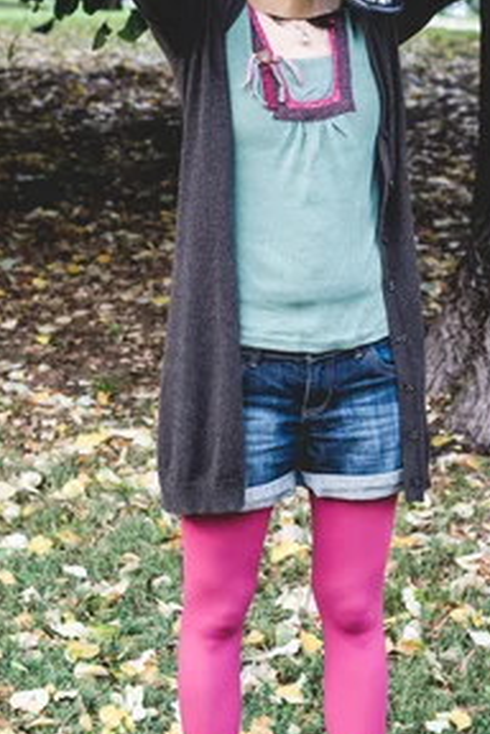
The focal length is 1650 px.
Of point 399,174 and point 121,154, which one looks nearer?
point 399,174

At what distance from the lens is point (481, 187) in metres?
6.57

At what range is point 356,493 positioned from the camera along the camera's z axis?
328 centimetres

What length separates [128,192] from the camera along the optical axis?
10.3m

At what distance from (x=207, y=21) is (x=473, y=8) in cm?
2714

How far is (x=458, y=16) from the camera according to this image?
27833mm

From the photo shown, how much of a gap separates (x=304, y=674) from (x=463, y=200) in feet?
18.6

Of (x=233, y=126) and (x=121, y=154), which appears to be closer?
(x=233, y=126)

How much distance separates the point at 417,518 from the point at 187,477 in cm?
266

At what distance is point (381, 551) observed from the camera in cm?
341

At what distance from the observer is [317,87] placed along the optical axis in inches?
124

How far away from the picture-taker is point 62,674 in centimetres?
463

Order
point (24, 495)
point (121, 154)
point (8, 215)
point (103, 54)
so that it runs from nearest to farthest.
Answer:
point (24, 495)
point (8, 215)
point (121, 154)
point (103, 54)

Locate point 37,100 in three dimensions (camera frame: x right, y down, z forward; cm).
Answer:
(-174, -222, 1370)

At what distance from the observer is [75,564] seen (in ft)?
17.6

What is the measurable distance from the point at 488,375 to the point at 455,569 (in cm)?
126

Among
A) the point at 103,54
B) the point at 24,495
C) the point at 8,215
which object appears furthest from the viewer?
the point at 103,54

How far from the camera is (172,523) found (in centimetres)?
565

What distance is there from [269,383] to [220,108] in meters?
0.54

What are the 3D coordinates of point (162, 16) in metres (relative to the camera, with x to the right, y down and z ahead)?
(-0.15, -0.65, 3.04)

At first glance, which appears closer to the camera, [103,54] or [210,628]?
[210,628]

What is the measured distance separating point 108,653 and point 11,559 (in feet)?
2.43

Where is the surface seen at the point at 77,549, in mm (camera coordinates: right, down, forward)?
(-545, 593, 5475)
